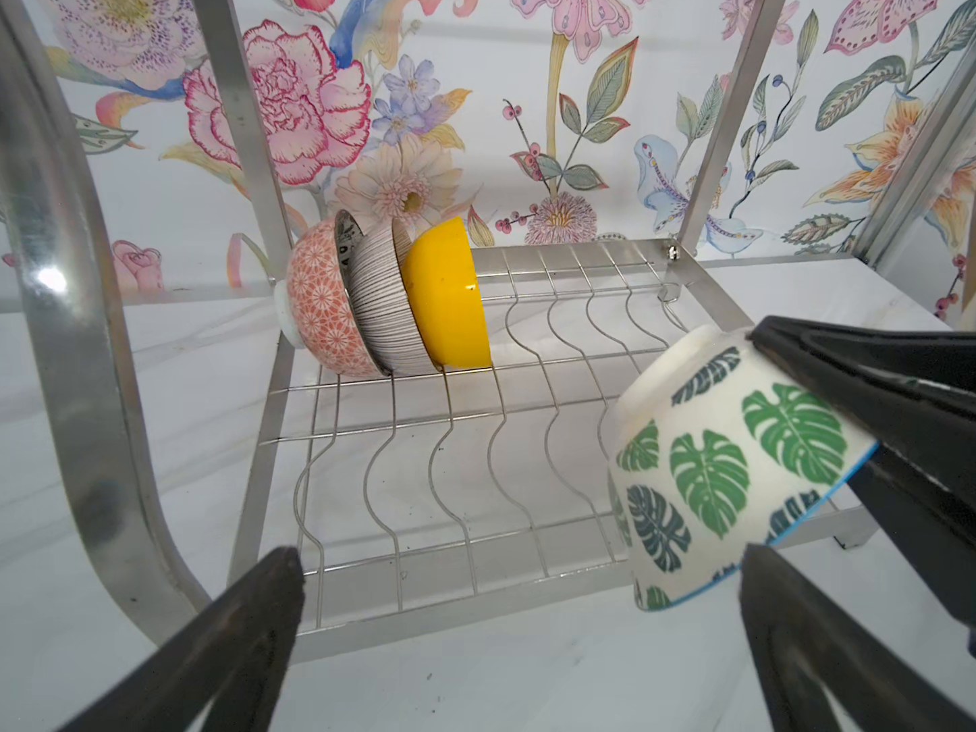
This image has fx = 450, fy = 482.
Comparing how far the yellow bowl near (x=441, y=283) and the green leaf-print bowl near (x=738, y=449) are from the camera, the nearer is the green leaf-print bowl.
